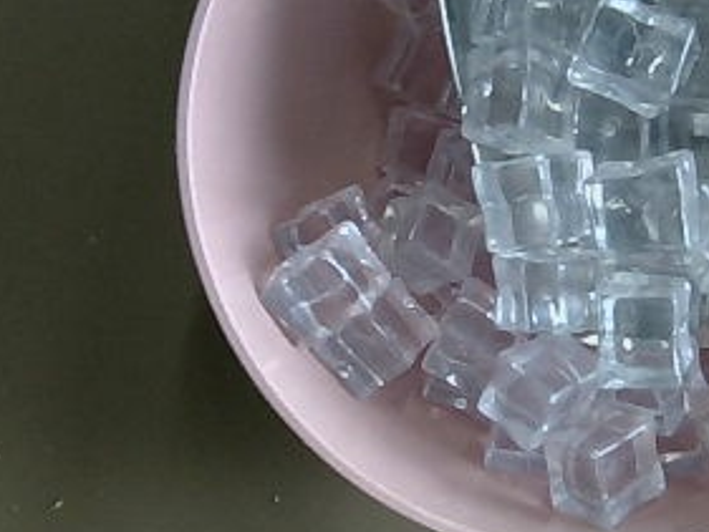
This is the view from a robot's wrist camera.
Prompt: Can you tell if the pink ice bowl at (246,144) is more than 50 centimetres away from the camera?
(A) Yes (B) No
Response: B

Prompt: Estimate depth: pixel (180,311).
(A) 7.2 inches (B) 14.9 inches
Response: B

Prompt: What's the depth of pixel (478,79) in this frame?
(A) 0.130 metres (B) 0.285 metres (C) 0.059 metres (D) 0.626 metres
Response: B

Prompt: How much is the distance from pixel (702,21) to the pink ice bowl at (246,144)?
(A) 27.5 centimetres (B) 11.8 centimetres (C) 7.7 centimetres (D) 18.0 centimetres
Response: B

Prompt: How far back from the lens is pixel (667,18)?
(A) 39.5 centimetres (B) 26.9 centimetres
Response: B

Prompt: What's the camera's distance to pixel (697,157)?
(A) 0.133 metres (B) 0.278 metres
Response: B

